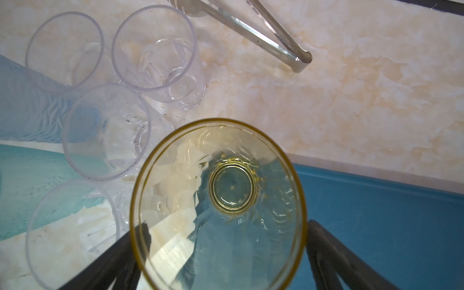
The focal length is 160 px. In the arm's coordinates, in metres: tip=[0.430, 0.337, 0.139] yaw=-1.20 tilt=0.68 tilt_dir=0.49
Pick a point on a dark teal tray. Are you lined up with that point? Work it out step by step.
Dark teal tray: pixel (389, 226)
Where the gripper would land if lowered vertically: (232, 199)
Error right in the image ≈ 0.180 m
Error up in the image ≈ -0.027 m
Image right, in the arm's axes = (cos(yaw), sin(yaw)) = (cos(-1.20), sin(-1.20)) = (0.362, -0.932)
Image up, in the arm's axes = (-sin(yaw), cos(yaw)) = (0.932, 0.362)
Move = error right * image right + error up * image up = 0.180 * (0.362, -0.932) + (-0.027) * (0.932, 0.362) = (0.040, -0.178) m
New position = tip + move = (0.430, 0.337) + (0.040, -0.178) = (0.470, 0.159) m
Length of the move = sqrt(0.040^2 + (-0.178)^2) = 0.182 m
Lined up (within 0.02 m)? 0.182 >= 0.02, so no
